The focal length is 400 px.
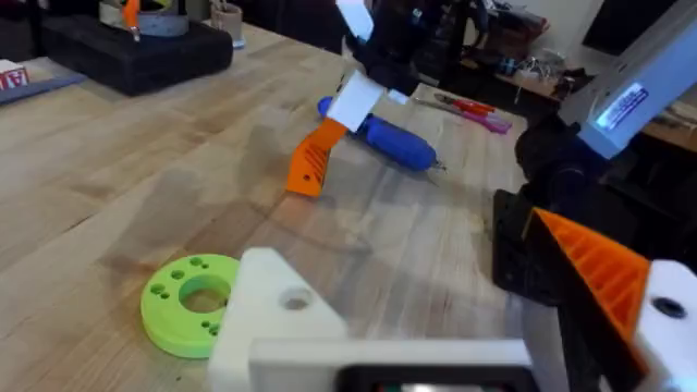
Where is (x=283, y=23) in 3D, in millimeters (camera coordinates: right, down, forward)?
(-253, -724, 1625)

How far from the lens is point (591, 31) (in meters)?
1.681

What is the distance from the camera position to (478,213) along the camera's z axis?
52.6 centimetres

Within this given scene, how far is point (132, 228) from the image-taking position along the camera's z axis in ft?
1.210

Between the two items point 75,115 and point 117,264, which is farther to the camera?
point 75,115

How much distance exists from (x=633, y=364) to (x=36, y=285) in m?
0.368

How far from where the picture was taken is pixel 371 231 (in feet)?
1.467

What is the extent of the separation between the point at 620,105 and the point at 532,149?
0.305 ft

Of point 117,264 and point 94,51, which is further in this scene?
point 94,51

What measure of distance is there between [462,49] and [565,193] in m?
1.559

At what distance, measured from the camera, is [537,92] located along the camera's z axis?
5.793ft

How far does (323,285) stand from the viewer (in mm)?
366

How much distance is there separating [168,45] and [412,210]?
43.5 cm

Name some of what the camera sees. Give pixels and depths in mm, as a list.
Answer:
- holder (272, 310): 111 mm

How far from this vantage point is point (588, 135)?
385 millimetres

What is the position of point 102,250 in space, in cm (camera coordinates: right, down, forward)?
(-20.8, 4.4, 34.1)

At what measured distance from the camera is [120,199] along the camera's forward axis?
39.5 cm

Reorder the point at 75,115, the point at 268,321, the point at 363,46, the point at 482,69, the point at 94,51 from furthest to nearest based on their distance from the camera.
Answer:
the point at 482,69
the point at 94,51
the point at 75,115
the point at 363,46
the point at 268,321
